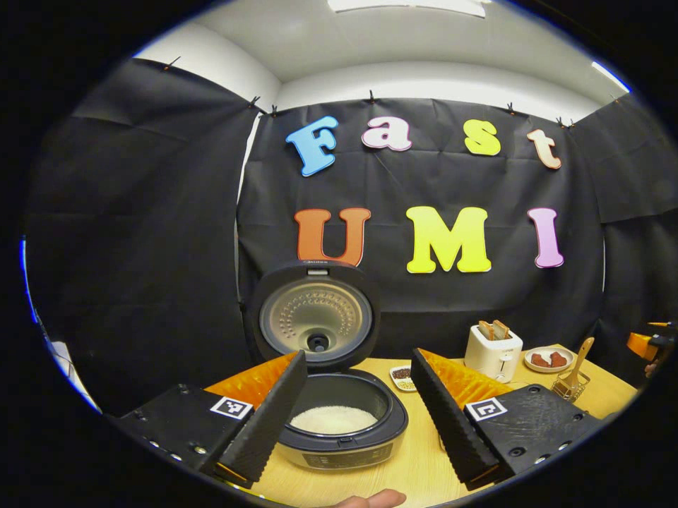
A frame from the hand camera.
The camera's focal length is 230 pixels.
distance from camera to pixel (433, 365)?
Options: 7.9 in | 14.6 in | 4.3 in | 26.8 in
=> 4.3 in
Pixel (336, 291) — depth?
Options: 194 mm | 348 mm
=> 348 mm
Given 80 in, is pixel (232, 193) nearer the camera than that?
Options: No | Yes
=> Yes
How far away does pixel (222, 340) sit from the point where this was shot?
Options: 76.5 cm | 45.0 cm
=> 76.5 cm
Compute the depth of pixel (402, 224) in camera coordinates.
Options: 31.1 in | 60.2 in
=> 31.1 in
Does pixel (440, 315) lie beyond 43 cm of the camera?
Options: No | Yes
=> Yes
